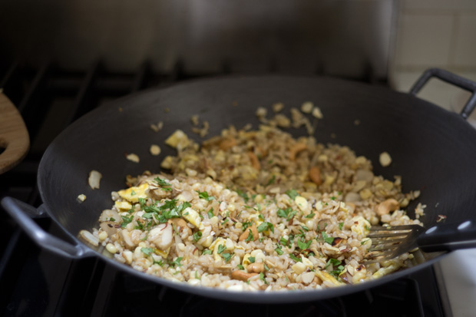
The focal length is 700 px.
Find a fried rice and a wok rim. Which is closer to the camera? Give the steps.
Fried rice: at (256, 215), depth: about 60.2 cm
Wok rim: at (224, 292), depth: about 47.0 cm
Compare the depths: 47.0 < 60.2
Closer to the camera: wok rim
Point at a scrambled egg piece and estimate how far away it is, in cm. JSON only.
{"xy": [134, 193], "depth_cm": 60.5}
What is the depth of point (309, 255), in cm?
57.8
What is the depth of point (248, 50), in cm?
79.8
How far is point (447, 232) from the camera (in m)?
0.489
